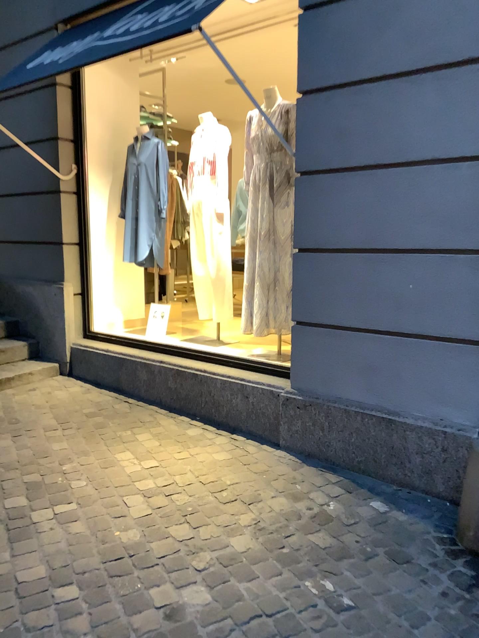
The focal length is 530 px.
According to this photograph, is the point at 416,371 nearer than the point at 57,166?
Yes

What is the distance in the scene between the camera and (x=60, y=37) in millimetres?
3865

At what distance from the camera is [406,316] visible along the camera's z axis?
101 inches

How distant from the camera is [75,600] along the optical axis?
178cm

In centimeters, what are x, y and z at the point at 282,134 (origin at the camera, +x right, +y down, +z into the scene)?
(28, -115, 346)

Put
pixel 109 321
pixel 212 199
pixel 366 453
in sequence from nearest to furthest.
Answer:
pixel 366 453 < pixel 212 199 < pixel 109 321

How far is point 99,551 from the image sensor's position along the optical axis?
2.05 metres

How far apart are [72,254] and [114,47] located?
1834mm

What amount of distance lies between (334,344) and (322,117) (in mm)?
1185

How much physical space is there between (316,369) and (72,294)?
2316mm

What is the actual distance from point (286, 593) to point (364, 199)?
1.79 m

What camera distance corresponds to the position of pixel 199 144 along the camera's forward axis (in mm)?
3910

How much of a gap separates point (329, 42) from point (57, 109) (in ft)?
8.06

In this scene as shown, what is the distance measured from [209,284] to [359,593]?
257cm

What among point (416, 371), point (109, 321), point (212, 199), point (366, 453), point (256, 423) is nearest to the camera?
point (416, 371)

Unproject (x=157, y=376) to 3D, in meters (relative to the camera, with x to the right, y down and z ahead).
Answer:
(-0.57, 0.45, 3.73)

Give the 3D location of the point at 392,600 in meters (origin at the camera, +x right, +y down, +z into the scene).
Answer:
(0.53, 0.99, 1.83)

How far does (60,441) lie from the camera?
3.03 m

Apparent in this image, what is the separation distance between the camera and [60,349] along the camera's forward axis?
4.40 metres

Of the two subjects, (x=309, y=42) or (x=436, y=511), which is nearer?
(x=436, y=511)

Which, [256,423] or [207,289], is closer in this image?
[256,423]

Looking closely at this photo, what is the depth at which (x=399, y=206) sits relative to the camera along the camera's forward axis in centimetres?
254

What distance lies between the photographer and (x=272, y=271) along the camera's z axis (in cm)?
354
